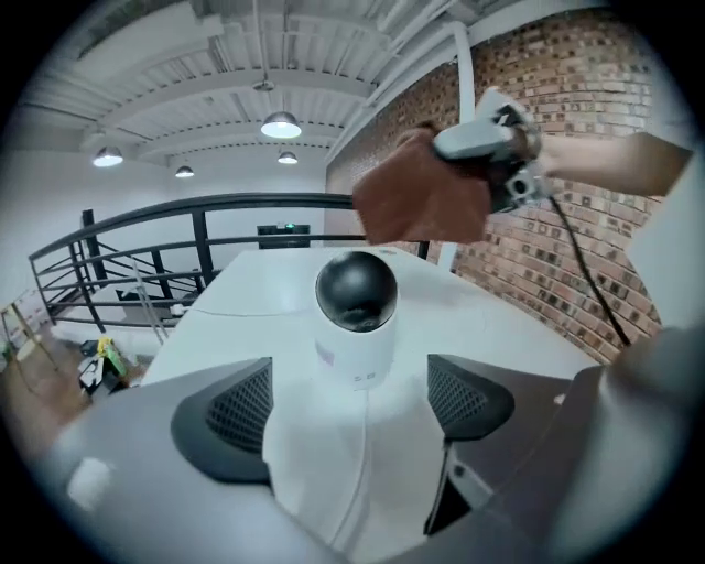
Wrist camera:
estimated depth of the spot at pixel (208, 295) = 25.9cm.
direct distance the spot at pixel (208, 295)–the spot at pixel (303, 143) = 618.5cm.
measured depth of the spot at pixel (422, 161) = 12.2cm.
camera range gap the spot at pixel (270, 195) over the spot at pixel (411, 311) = 47.9cm.
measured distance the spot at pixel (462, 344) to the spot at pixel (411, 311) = 9.3cm.
